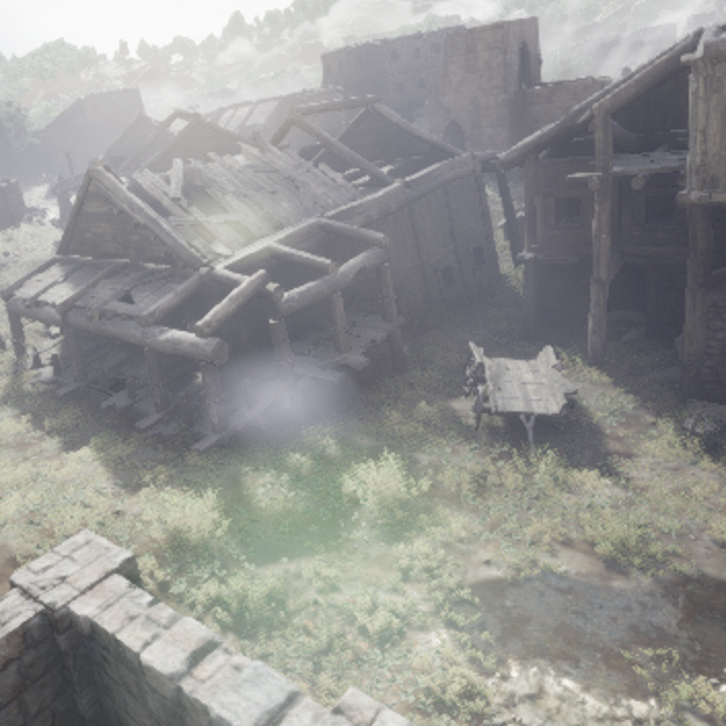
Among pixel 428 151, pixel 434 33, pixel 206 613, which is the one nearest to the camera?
pixel 206 613

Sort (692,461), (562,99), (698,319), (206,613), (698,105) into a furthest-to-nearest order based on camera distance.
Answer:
(562,99) → (698,319) → (692,461) → (698,105) → (206,613)

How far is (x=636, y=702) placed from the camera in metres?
10.2

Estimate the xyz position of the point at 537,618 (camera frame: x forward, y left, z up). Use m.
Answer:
(11.64, -2.66, -4.02)

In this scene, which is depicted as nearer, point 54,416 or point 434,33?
point 54,416

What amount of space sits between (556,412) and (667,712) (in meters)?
7.25

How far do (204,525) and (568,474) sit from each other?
25.7 feet

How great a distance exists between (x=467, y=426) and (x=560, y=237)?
26.4 ft

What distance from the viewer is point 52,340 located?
79.5 ft

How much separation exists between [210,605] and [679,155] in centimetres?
1634

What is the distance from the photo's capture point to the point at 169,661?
7390mm

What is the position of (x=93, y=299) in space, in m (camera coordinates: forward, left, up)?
(18.66, 8.13, 1.93)

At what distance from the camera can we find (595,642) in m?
11.2

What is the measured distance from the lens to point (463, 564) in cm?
1276

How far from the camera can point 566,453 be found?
1623cm

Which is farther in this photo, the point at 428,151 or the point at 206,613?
the point at 428,151

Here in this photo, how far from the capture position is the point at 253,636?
11005 millimetres

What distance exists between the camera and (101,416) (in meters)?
18.6

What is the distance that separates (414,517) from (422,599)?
88.3 inches

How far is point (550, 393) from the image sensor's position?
17.3 meters

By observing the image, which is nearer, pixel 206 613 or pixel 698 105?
pixel 206 613

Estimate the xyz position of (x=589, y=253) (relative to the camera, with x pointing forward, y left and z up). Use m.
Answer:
(21.25, -6.68, 3.44)

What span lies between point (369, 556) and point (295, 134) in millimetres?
47336
